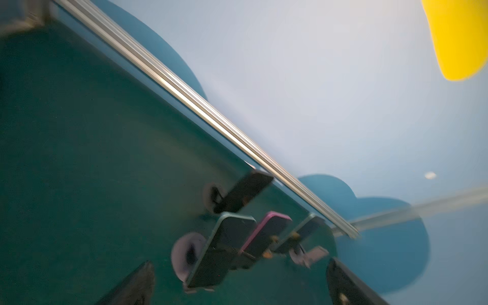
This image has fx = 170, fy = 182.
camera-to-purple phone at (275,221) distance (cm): 30.9
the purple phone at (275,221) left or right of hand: right
